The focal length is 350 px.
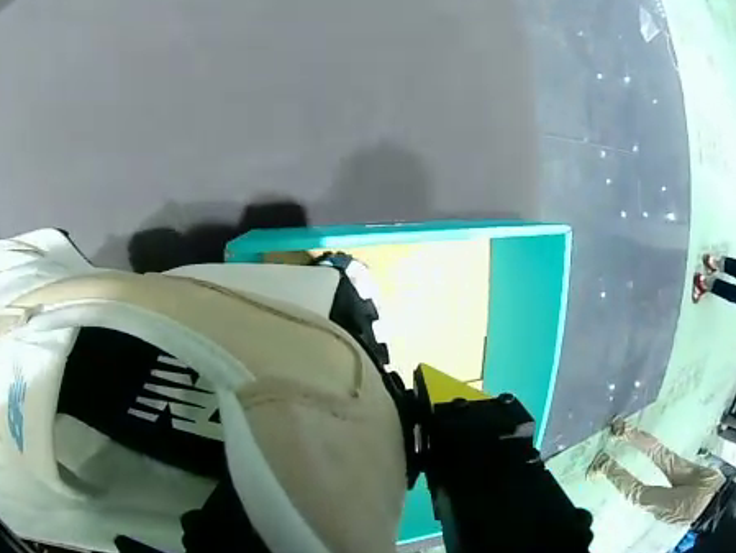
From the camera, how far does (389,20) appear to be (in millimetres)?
343

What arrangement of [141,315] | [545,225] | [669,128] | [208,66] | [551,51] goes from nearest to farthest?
[141,315]
[545,225]
[208,66]
[551,51]
[669,128]

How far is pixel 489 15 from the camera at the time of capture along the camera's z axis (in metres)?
0.362

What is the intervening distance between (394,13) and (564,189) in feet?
1.110

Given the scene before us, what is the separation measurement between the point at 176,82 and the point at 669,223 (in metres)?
0.872

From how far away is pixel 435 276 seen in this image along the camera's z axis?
411 mm

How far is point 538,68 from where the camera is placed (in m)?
0.390

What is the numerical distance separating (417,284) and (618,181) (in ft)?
1.297

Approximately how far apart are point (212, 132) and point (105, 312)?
0.331 meters

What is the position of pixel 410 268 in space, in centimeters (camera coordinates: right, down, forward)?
(4.9, -1.0, 40.3)

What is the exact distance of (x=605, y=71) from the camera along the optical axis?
16.17 inches

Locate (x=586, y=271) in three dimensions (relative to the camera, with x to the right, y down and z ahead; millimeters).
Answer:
(346, 0, 478)

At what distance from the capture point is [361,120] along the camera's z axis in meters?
0.365

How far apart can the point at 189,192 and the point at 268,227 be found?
0.331ft

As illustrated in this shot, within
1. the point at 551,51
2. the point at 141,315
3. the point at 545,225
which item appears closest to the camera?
the point at 141,315

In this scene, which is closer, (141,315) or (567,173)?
(141,315)

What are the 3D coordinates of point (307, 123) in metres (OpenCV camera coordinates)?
(-0.069, -0.167, 0.355)

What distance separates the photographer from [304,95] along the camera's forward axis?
34.7 cm

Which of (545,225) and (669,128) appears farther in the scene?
(669,128)

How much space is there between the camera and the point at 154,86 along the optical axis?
0.309 meters

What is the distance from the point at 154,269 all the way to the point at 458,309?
1.219 ft

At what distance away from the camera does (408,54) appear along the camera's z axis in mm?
357

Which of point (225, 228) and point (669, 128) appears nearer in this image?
point (225, 228)
